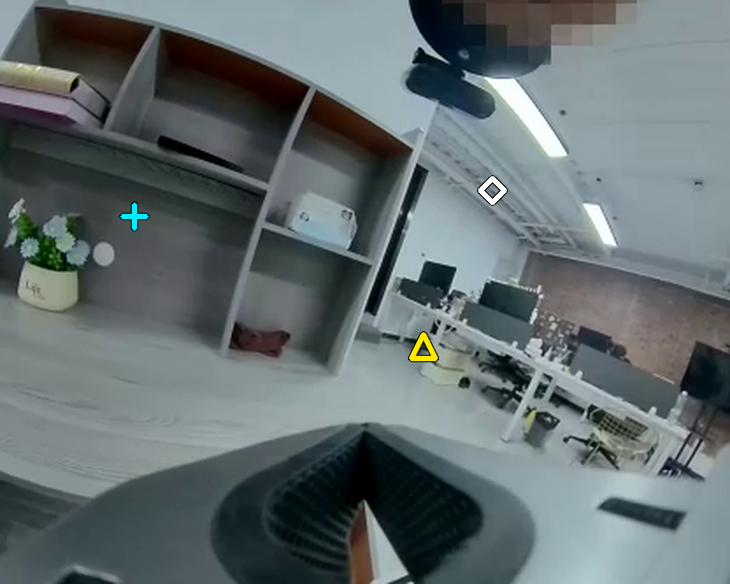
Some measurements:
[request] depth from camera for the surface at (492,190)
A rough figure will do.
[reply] 374 cm
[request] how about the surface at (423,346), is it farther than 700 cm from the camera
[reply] Nope
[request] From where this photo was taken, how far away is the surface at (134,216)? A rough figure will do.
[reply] 41 cm
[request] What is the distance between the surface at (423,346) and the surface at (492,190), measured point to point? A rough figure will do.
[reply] 265 cm
